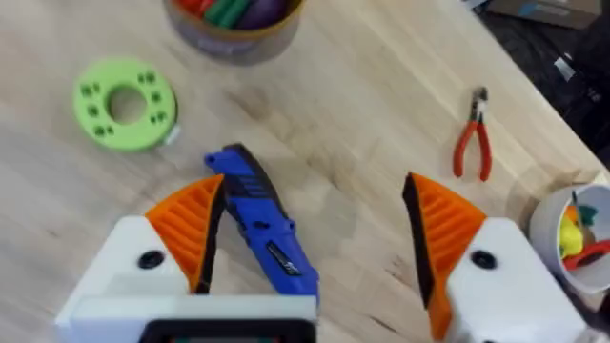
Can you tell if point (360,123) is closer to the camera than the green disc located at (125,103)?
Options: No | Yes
No

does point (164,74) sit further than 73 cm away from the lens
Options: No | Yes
No

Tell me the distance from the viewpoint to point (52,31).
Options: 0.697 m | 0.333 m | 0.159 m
0.333 m

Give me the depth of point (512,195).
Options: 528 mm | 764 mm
528 mm

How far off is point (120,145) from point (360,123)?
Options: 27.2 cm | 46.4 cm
27.2 cm

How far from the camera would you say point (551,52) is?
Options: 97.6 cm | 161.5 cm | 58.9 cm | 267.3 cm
161.5 cm

